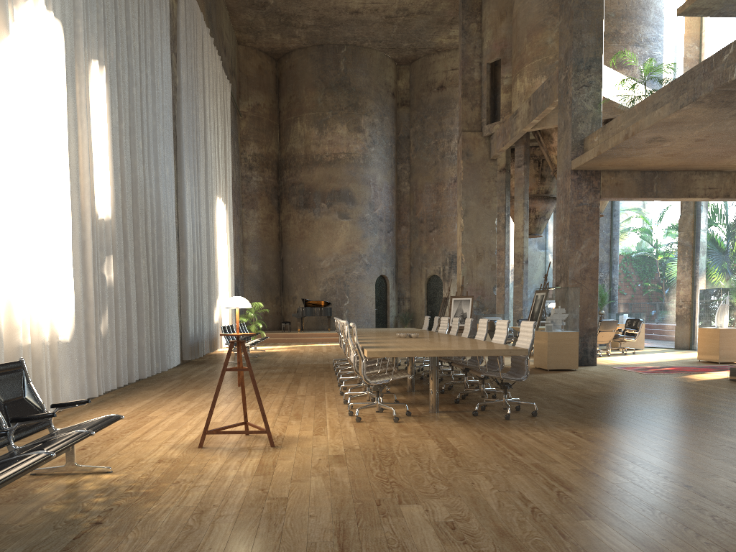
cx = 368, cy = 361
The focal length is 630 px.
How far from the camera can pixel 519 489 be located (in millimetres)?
4059

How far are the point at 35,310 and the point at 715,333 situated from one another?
12404 mm

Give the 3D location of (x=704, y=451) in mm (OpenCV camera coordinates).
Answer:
(2702, 725, 5068)

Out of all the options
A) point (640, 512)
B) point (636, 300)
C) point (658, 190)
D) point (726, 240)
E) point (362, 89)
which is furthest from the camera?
point (636, 300)

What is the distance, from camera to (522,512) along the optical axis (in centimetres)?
360

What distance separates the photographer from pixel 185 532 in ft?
10.9

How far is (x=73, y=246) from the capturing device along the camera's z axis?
24.6ft

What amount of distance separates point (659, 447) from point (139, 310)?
789 centimetres

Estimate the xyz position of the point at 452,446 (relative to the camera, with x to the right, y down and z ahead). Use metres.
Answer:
(0.71, 0.72, 5.33)

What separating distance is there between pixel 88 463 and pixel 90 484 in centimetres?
65

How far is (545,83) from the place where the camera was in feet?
47.3

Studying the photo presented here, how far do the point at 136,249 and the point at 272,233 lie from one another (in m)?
16.7

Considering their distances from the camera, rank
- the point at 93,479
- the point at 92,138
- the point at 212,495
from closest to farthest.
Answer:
the point at 212,495, the point at 93,479, the point at 92,138

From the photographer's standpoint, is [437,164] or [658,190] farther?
[437,164]

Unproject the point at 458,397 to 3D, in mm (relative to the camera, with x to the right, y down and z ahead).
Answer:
(1118, 448, 7770)

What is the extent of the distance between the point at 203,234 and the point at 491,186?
29.0 ft

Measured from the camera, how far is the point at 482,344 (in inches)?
278

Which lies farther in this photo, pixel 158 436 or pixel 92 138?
pixel 92 138

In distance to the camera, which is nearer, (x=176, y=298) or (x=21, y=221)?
(x=21, y=221)

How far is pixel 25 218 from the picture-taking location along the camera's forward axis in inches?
247

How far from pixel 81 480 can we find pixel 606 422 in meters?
4.83

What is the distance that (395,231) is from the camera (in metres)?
27.1

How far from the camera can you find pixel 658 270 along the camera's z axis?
35257 millimetres
